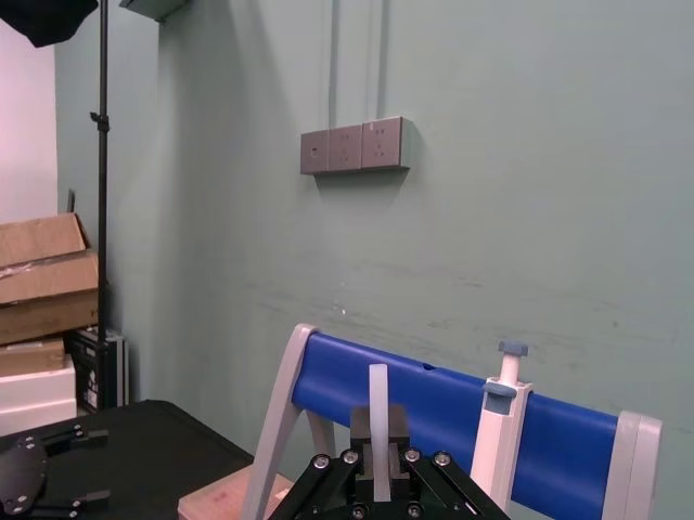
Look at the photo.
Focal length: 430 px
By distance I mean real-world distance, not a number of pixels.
Compute the norm of the vector from the spot at pixel (207, 22) to the spot at pixel (25, 113). Round it.
1.6 m
Compute the norm of the vector from the spot at pixel (47, 213) to the spot at pixel (231, 237). Round it.
1.8 m
Compute the norm of the vector from the spot at pixel (127, 377) to the spot at pixel (252, 133). Round it.
1.1 m
What's the distance from my viewpoint to the spot at pixel (231, 237)? Round it.
1.2 m
